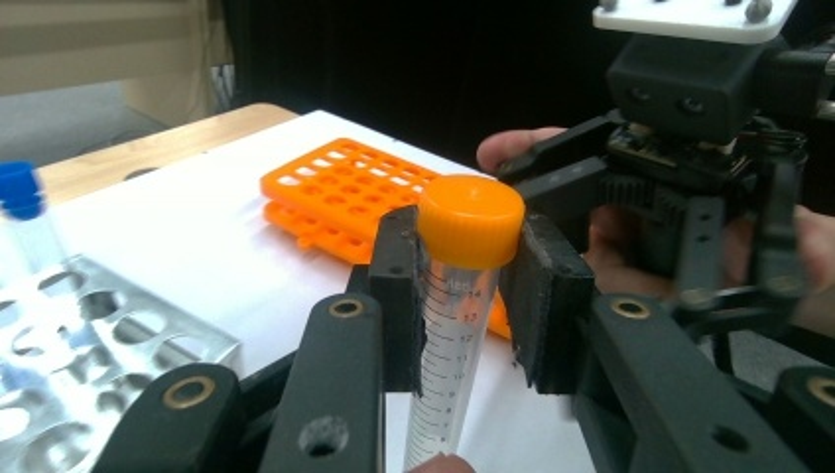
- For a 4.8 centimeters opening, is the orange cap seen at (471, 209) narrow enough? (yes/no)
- Yes
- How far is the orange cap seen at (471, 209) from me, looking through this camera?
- 9.1 centimeters.
